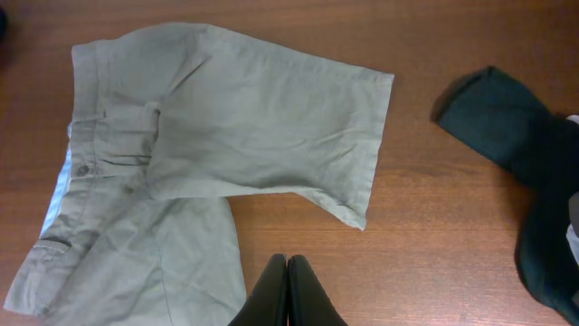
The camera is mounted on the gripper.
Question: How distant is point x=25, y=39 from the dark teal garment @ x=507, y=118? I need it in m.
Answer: 0.832 metres.

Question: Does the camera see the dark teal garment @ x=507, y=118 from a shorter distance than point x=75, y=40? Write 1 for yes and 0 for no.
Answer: 1

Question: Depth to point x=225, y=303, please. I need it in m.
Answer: 0.356 metres.

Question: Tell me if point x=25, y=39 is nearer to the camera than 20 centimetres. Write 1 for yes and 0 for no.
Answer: 0

